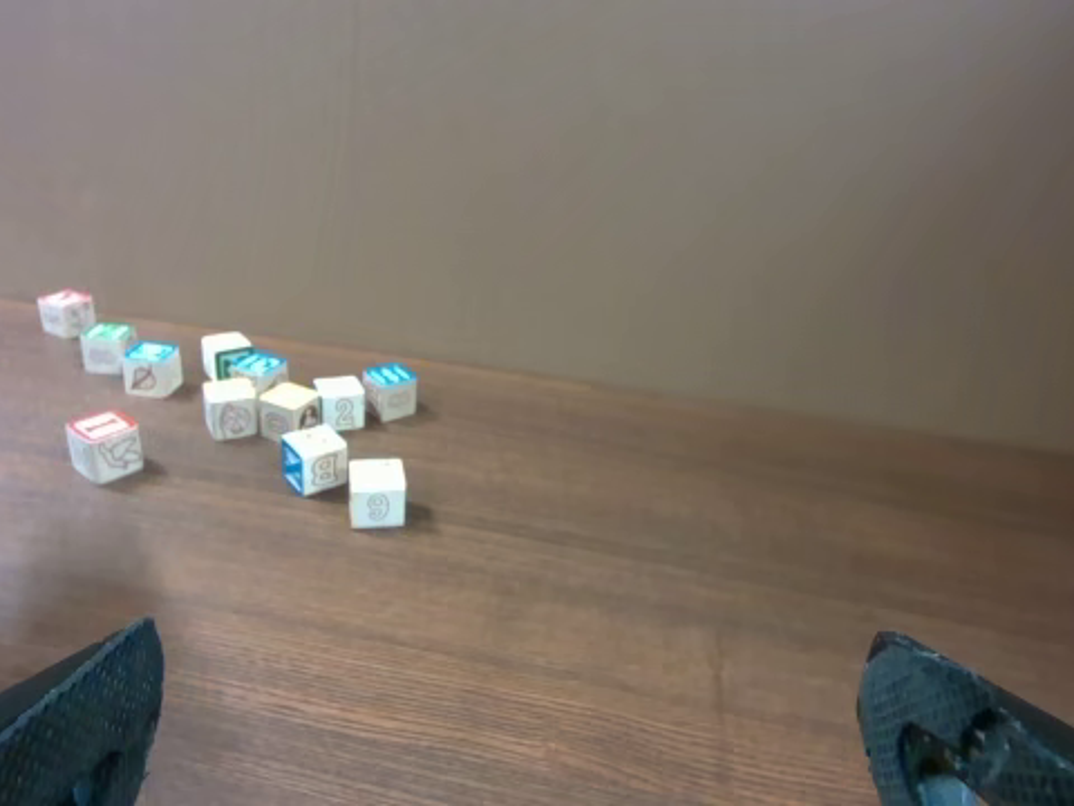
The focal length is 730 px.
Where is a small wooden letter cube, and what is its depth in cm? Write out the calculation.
Position in the image: (229, 395)
Endpoints: (228, 381), (234, 437)
Apparent size = sqrt((234 - 228)^2 + (437 - 381)^2) = 56 px
Physical size ≈ 3.8 cm
Distance = focal length * physical size / apparent size = 730 * 3.8 / 56 = 49.5 cm
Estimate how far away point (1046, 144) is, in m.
0.516
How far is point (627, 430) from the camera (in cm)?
55.8
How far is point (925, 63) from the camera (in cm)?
50.5
